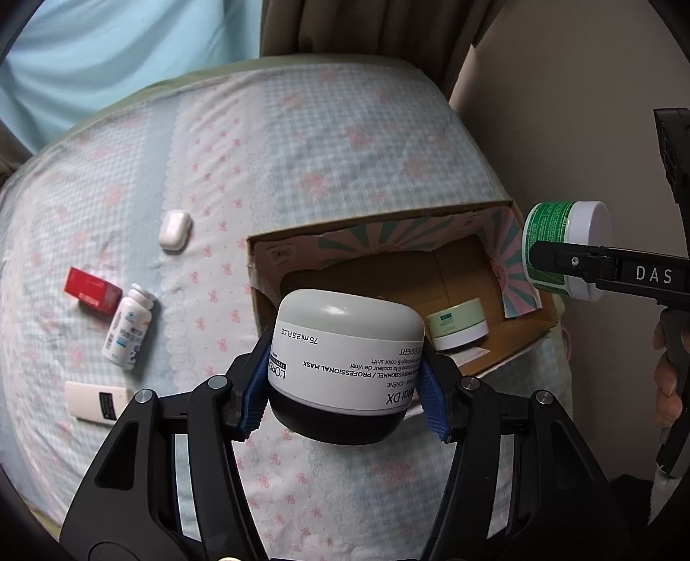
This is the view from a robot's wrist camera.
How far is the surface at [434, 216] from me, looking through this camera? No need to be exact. Maybe 0.27 metres.
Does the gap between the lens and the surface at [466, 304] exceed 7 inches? yes
